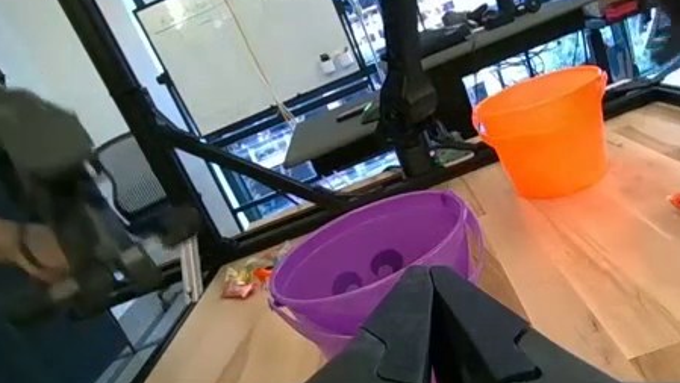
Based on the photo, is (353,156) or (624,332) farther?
(353,156)

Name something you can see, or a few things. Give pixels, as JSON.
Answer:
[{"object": "purple bucket", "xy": [373, 270]}]

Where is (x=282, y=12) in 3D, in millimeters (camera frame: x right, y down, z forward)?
(-371, -1186, 3360)

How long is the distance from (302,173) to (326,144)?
0.084 meters

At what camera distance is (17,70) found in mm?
3009

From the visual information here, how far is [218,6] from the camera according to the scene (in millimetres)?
3391

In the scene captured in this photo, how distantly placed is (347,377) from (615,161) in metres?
0.604

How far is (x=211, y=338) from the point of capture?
0.586m

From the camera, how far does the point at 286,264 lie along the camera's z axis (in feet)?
1.233

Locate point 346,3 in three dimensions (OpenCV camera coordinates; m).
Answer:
(0.049, -1.243, 3.310)

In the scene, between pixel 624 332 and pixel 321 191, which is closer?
pixel 624 332

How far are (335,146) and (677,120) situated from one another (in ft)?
2.183

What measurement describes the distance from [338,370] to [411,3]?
2.136ft

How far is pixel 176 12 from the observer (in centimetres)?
342.4

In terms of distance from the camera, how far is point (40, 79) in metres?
3.119

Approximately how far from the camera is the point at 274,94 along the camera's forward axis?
3.518 m

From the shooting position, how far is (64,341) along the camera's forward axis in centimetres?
260.1
